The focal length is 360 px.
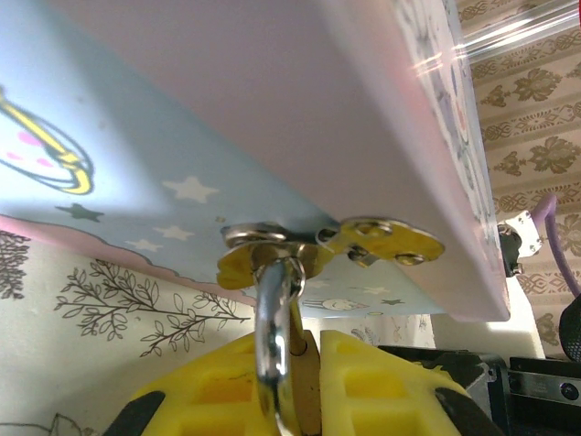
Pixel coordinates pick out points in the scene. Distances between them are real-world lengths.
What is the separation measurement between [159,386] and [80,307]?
1.00 inches

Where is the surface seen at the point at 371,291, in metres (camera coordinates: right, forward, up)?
(0.025, 0.109, -0.023)

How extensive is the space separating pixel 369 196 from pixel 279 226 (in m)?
0.02

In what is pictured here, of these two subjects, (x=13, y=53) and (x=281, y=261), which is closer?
(x=13, y=53)

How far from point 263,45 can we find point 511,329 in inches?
7.03

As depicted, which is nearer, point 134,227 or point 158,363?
point 134,227

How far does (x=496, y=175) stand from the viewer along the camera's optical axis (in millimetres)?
641

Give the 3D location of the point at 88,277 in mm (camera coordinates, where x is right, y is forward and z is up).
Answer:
(-44, 78, -13)

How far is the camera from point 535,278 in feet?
1.87

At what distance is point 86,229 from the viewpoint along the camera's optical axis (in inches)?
2.68

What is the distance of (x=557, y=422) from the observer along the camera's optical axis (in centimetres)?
13.5

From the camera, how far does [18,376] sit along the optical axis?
0.06 metres

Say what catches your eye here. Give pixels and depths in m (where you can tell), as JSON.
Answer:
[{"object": "pale blue tin", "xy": [227, 116], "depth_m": 0.040}, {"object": "brass padlock", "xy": [317, 387]}]

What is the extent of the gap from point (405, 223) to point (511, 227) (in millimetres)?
136

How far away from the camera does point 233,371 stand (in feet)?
0.24

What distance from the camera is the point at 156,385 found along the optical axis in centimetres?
6.7

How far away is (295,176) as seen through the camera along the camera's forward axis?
0.05 meters
